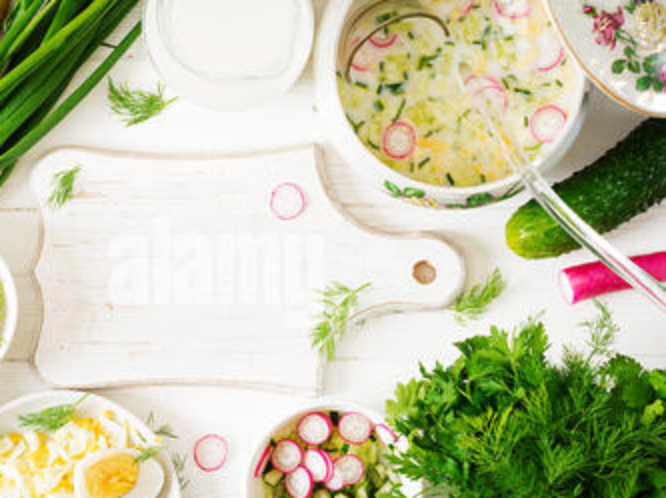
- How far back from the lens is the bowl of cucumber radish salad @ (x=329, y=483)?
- I'd estimate 80cm.
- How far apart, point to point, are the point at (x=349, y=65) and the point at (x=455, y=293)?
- Roughly 16cm in a straight line.
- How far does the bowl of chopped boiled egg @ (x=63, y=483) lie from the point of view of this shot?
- Estimated at 79cm.
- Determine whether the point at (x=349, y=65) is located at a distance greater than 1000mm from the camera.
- No
